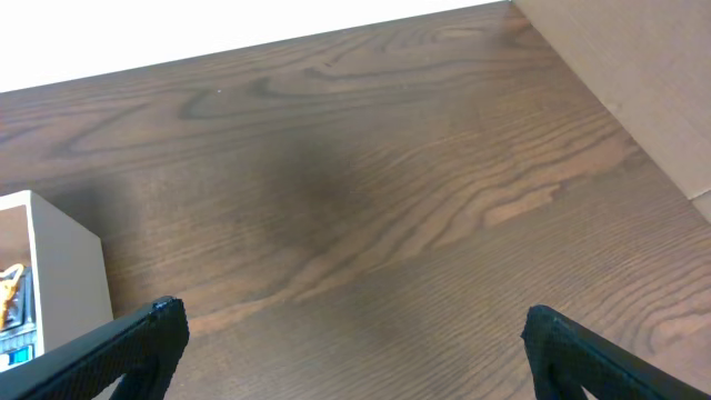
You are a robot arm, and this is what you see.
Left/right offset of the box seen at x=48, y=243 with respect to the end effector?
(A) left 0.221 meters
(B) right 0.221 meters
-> A
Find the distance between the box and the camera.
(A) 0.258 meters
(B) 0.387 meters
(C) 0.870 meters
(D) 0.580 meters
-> A
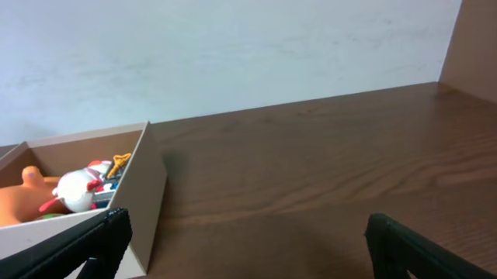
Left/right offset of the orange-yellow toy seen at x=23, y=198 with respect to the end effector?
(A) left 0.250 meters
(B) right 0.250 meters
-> A
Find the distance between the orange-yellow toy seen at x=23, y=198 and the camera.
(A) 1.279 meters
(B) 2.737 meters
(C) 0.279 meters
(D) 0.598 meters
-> C
